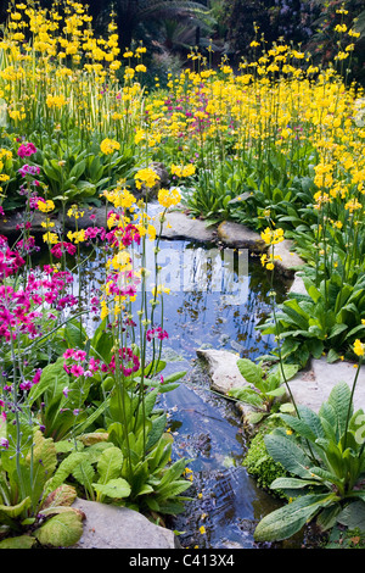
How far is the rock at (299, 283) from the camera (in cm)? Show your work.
Endpoints: (295, 273), (295, 294)
Actual size: about 16.8 cm
Size in the image = 294 - 273 = 21 px
Focal length: about 530 px
Distance from the camera = focal length * actual size / size in the image = 530 * 16.8 / 21 = 424.0 cm
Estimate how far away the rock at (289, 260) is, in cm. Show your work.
Endpoints: (274, 245), (293, 275)
Actual size: about 34.5 cm
Size in the image = sqrt((293 - 274)^2 + (275 - 245)^2) = 36 px
Distance from the camera = focal length * actual size / size in the image = 530 * 34.5 / 36 = 507.9 cm
